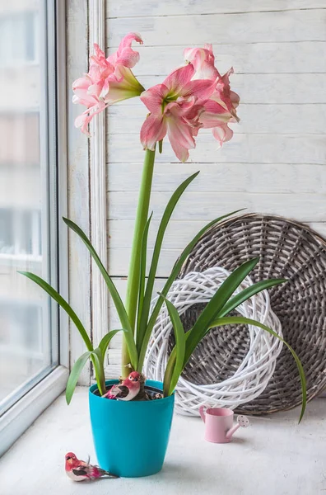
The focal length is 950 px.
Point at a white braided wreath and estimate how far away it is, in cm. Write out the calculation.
Pixel: (248, 368)
Edges: (195, 272), (235, 407)
Size in the image = sqrt((235 - 195)^2 + (407 - 272)^2) = 141 px
True size: about 28.2 cm
Depth = focal length * true size / size in the image = 950 * 28.2 / 141 = 190.0 cm
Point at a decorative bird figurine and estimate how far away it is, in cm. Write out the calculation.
Pixel: (83, 469)
Edges: (66, 464), (118, 477)
Size in the image = sqrt((118 - 66)^2 + (477 - 464)^2) = 54 px
True size: about 9.1 cm
Depth = focal length * true size / size in the image = 950 * 9.1 / 54 = 160.1 cm
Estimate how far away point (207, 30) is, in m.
2.061
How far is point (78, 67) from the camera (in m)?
2.111
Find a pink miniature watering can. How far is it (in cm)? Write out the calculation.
Pixel: (221, 423)
Edges: (202, 420), (245, 427)
Size in the image = sqrt((245 - 202)^2 + (427 - 420)^2) = 44 px
True size: about 8.2 cm
Depth = focal length * true size / size in the image = 950 * 8.2 / 44 = 177.0 cm
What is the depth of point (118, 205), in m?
2.133
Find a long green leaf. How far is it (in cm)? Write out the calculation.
Pixel: (157, 256)
Edges: (137, 346), (193, 173)
Size in the image = sqrt((193 - 137)^2 + (346 - 173)^2) = 182 px
True size: about 31.0 cm
Depth = focal length * true size / size in the image = 950 * 31.0 / 182 = 161.8 cm
